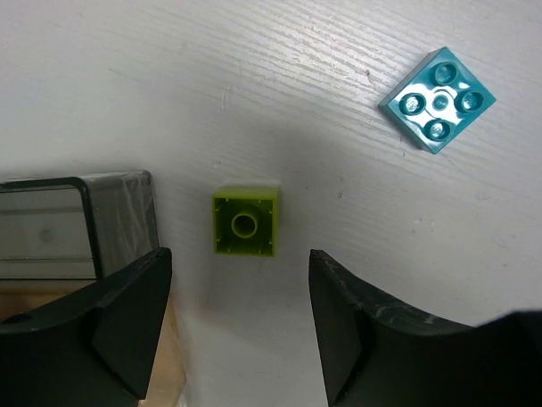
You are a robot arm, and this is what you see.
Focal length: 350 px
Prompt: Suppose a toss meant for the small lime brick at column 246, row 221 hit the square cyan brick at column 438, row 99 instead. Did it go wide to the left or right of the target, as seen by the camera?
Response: Right

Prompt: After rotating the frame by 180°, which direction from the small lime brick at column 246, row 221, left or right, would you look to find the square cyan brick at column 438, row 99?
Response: Left

